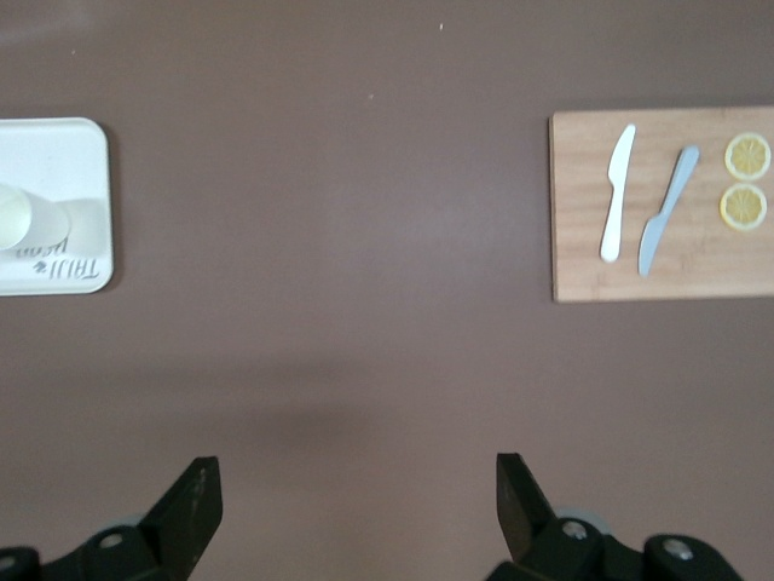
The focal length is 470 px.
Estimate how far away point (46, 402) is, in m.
0.605
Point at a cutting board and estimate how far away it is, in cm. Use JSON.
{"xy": [705, 259], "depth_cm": 59.1}
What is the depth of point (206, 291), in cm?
60.3
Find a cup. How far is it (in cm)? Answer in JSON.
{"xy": [33, 223], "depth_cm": 52.3}
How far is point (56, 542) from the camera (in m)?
0.608
